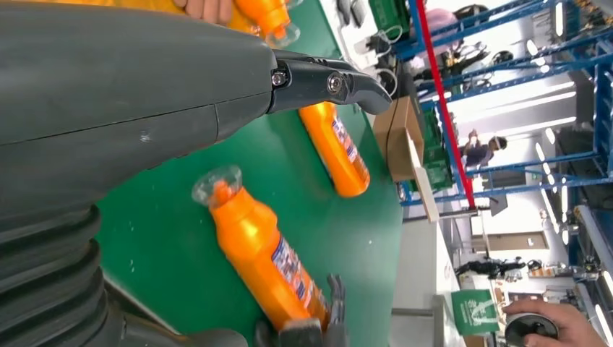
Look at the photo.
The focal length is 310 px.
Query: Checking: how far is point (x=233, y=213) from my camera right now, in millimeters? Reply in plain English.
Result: Point (x=233, y=213) has a depth from the camera of 359 millimeters.
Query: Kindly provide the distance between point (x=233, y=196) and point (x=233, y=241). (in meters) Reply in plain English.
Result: From point (x=233, y=196) to point (x=233, y=241) it is 0.05 meters.
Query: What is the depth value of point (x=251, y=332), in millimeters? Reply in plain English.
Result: The depth of point (x=251, y=332) is 409 millimeters.
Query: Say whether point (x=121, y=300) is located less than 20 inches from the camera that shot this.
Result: Yes
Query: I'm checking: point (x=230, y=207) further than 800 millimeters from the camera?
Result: No
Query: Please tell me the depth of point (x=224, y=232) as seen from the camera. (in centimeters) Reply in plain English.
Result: The distance from the camera to point (x=224, y=232) is 36 centimeters.
